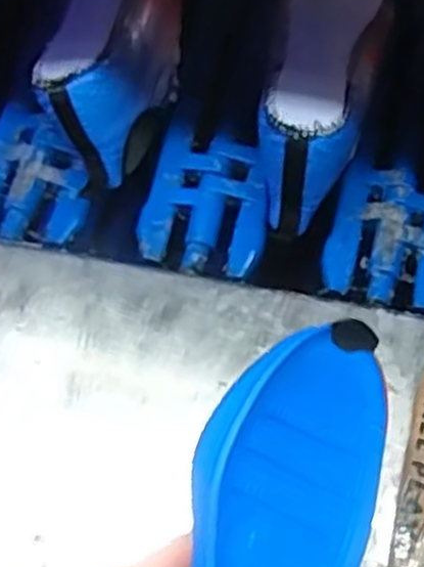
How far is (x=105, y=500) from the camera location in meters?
0.483

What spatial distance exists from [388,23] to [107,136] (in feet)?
0.773

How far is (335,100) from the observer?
0.541 m

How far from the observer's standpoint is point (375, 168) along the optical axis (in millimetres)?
615

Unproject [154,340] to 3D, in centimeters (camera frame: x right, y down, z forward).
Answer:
(-3.8, 3.9, 52.5)

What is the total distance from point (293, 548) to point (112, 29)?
1.336ft

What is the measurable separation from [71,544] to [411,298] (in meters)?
0.299

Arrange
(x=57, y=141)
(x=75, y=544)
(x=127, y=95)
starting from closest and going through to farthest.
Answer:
(x=75, y=544), (x=127, y=95), (x=57, y=141)

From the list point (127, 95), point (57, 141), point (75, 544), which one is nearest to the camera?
point (75, 544)

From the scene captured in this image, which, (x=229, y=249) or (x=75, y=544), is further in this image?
(x=229, y=249)

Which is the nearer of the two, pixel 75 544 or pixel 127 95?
pixel 75 544

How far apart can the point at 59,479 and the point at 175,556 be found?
0.152 m

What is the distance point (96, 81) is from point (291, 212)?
0.522 ft

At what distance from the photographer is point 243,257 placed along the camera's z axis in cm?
59.5

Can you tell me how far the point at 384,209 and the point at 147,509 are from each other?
284 mm

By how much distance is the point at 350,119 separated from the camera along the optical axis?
0.537 meters

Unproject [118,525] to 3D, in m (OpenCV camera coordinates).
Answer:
(-0.060, 0.152, 0.474)

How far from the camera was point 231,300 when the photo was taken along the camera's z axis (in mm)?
533

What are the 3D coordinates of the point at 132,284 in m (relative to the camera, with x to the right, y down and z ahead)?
(-0.054, 0.002, 0.548)

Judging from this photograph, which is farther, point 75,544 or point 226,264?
point 226,264

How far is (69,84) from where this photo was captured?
55.7 centimetres

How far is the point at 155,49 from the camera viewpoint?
62.9 centimetres

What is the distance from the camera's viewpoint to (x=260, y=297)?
532 millimetres
